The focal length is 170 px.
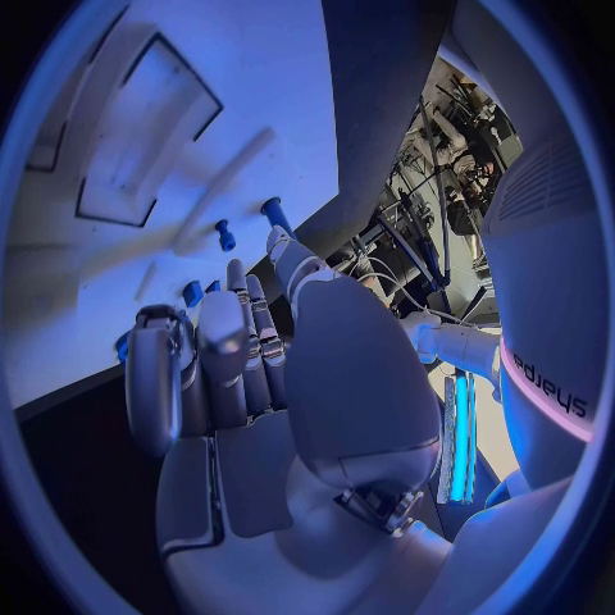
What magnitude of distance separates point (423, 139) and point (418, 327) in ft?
8.00

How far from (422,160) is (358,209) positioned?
318.1cm

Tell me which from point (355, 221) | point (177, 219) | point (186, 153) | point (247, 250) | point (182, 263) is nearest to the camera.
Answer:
point (186, 153)

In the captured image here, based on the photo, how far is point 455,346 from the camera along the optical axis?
325mm

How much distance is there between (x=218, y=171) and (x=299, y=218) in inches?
6.13

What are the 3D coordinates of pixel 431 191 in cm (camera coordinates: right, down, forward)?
(201.4, -145.9, 204.2)

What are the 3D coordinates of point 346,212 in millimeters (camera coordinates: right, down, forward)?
(96, -169, 355)

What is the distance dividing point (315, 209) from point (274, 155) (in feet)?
0.47

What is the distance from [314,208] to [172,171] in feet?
0.67

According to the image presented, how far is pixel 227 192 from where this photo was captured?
0.11m

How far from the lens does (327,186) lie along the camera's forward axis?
20.9 cm

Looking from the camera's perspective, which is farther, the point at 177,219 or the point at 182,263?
the point at 182,263

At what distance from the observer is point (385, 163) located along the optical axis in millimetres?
238

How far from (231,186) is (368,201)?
36.4cm

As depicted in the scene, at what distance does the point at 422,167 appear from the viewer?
2.18m

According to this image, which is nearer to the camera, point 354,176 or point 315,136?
point 315,136

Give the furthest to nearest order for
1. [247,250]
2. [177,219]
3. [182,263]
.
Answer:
[247,250]
[182,263]
[177,219]

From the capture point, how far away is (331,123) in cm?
11.6

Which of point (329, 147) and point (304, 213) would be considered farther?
point (304, 213)

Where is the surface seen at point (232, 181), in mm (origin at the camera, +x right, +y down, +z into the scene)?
(-51, -73, 106)

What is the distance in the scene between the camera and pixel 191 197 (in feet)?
0.32

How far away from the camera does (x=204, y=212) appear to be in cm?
11.2

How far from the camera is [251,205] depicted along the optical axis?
0.14 meters
